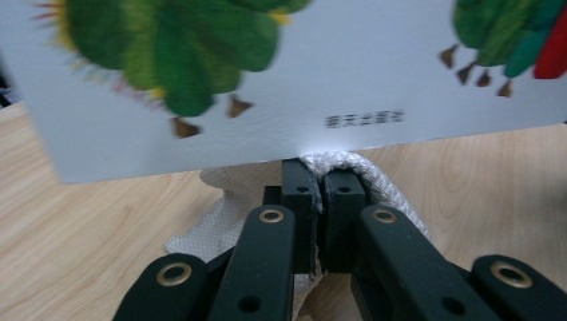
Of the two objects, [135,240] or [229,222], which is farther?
[135,240]

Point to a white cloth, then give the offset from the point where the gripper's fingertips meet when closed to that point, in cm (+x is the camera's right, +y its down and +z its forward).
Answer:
(361, 174), offset (1.6, -0.3, -1.7)

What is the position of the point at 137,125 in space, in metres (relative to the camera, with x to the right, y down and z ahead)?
(-0.050, -0.012, 0.099)

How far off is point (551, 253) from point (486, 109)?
0.511ft

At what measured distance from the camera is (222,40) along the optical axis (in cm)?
9.1

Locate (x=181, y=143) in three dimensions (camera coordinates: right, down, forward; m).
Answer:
(-0.037, -0.006, 0.106)

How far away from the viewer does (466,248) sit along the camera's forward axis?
8.10 inches

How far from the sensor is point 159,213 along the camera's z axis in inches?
9.03

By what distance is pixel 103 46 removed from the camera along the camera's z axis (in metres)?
0.085

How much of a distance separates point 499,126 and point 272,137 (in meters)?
0.106

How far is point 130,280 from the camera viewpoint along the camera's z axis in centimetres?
19.0

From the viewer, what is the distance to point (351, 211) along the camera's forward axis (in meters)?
0.080

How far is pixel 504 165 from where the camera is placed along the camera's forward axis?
0.266 m

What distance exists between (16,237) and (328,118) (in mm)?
252

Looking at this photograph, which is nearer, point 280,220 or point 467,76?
point 280,220

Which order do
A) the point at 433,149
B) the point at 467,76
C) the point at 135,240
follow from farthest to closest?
the point at 433,149, the point at 135,240, the point at 467,76

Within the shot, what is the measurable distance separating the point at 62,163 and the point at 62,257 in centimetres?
14.6

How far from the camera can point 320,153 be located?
0.327ft
